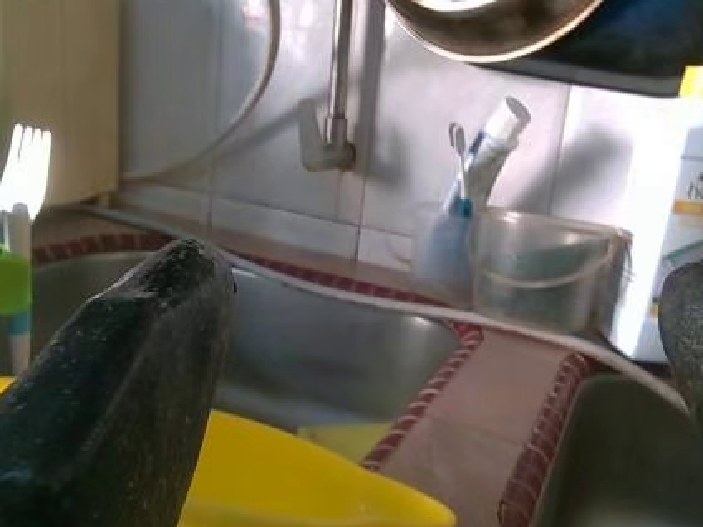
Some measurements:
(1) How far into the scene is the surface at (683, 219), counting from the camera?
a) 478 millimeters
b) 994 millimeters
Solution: a
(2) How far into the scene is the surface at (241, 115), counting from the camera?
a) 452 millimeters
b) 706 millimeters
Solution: b
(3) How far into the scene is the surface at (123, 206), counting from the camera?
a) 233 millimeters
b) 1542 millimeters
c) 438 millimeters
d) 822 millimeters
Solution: d
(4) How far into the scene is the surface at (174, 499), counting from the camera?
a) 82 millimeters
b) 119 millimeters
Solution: a
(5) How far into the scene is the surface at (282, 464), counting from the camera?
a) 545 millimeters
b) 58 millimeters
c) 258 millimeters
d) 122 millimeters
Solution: c
